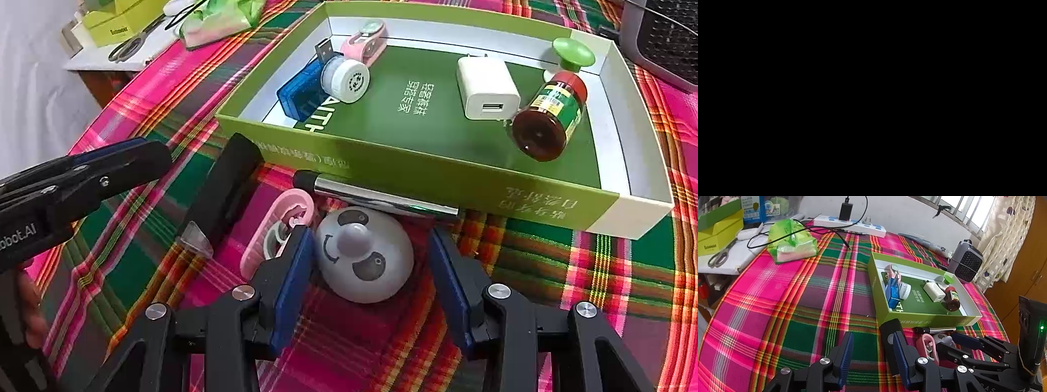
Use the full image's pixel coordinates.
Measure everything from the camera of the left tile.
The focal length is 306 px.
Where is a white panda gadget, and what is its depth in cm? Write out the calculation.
Position in the image: (365, 255)
Opposite edges: (318, 265), (411, 244)
Size in the image = sqrt((411 - 318)**2 + (265 - 244)**2) = 95 px
Real size ~ 3.7 cm
Distance = focal length * real size / size in the image = 306 * 3.7 / 95 = 11.9 cm
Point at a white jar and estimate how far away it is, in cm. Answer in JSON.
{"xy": [347, 80], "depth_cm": 17.8}
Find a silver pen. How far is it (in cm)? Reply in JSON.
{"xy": [379, 194], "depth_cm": 13.2}
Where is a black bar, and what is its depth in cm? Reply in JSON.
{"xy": [222, 191], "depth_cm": 13.8}
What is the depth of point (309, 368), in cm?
10.1
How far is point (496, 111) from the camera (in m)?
0.17
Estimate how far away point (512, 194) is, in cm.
11.7
